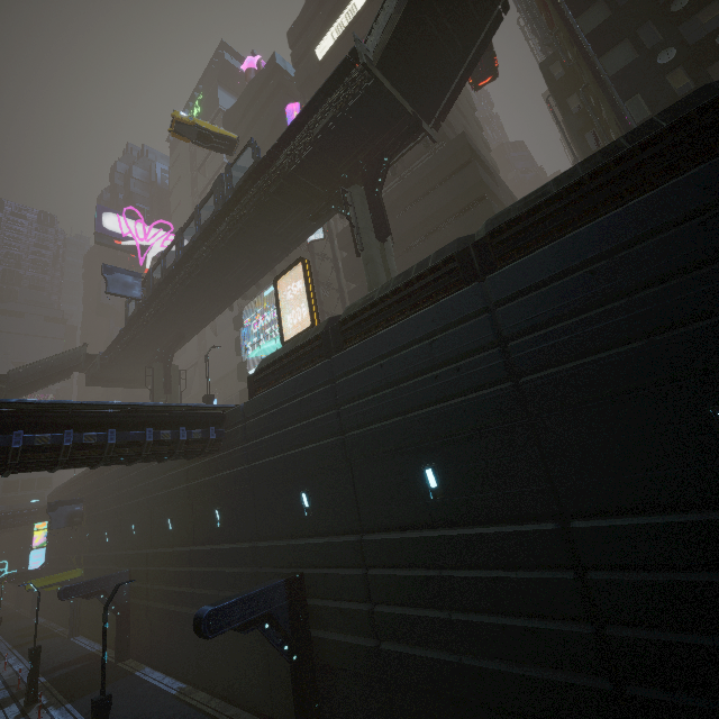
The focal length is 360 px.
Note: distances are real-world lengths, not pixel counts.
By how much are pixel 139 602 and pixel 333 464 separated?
19253mm

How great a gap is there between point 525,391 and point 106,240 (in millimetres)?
62464

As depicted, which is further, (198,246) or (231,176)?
(198,246)

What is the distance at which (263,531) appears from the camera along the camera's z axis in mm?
14820

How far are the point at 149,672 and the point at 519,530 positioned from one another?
2279 centimetres

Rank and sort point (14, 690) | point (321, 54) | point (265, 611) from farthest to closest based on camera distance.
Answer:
point (321, 54) > point (14, 690) > point (265, 611)

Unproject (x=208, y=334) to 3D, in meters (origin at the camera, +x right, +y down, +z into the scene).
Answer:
(-22.78, -3.81, 54.19)

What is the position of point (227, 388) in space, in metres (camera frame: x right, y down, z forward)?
(-17.73, 3.85, 48.28)

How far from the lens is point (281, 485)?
14.4m

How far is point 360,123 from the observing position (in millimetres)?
16859

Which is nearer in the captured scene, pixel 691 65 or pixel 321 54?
pixel 691 65

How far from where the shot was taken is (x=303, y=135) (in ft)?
56.7

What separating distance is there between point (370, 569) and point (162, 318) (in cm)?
2718

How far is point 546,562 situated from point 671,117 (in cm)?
990

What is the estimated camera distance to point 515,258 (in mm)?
9359

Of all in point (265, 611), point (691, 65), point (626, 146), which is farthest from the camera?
point (691, 65)

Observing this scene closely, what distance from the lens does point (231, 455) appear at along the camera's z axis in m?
16.8

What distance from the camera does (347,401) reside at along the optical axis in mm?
12289

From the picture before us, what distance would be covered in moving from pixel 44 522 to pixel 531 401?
54769 millimetres

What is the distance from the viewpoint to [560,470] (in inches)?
312

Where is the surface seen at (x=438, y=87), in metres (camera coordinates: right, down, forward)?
(3.73, -12.82, 16.92)

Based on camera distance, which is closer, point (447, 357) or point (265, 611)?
point (447, 357)

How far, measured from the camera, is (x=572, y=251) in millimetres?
8070
